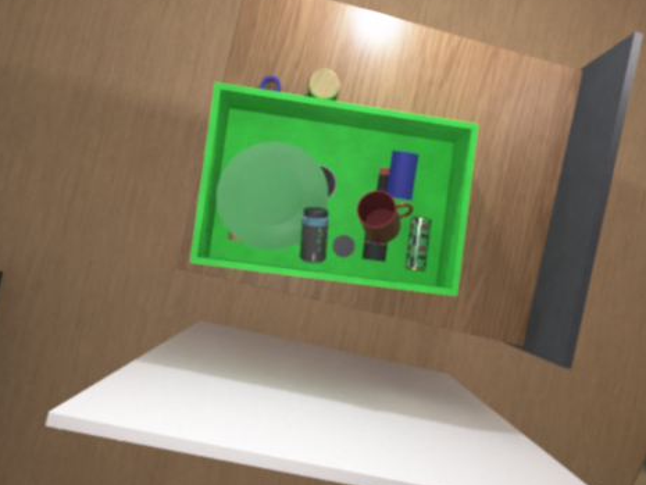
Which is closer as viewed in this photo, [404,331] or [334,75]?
[334,75]

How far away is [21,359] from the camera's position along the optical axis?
6.988 ft

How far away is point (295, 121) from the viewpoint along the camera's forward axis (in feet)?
4.88

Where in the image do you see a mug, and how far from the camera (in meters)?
(402,174), 1.381 meters

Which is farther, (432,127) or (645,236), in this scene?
(645,236)

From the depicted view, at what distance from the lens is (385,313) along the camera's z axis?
1484 millimetres

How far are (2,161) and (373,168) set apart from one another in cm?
140.8

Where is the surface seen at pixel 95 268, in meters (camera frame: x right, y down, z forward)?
(-0.802, 0.093, 2.146)

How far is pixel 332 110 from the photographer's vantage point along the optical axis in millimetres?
1354

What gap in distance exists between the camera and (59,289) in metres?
2.14

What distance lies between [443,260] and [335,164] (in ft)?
1.19

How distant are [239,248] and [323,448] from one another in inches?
24.74

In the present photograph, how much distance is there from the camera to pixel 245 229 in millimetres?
1345

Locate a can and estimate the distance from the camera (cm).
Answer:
(418, 243), 143.6 cm

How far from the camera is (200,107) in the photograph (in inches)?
85.58

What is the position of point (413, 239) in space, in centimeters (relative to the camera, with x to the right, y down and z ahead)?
(22.4, -0.7, 144.2)

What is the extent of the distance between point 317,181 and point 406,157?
221 millimetres

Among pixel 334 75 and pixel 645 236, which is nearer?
pixel 334 75

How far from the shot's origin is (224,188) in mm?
1300
